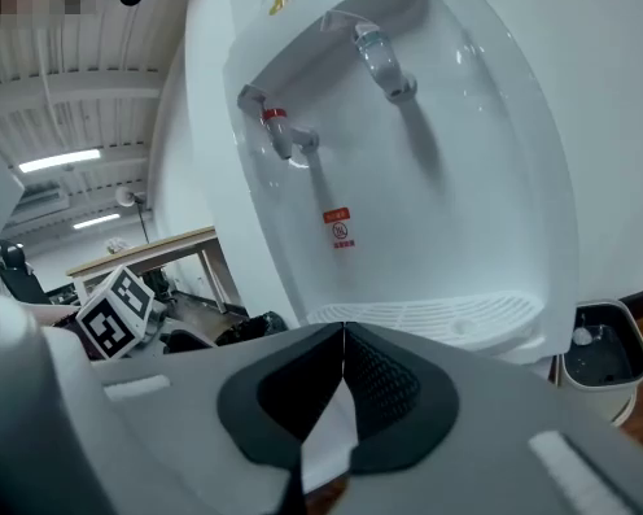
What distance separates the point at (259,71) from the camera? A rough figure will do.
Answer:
It's roughly 15cm from the lens.
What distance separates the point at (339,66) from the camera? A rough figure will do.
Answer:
It's roughly 13cm from the lens.
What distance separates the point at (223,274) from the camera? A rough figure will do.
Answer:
It's roughly 164cm from the lens.
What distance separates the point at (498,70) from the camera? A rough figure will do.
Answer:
It's roughly 6cm from the lens.
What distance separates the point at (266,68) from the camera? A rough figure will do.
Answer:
It's roughly 15cm from the lens.
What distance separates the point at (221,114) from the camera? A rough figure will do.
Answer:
It's roughly 55cm from the lens.
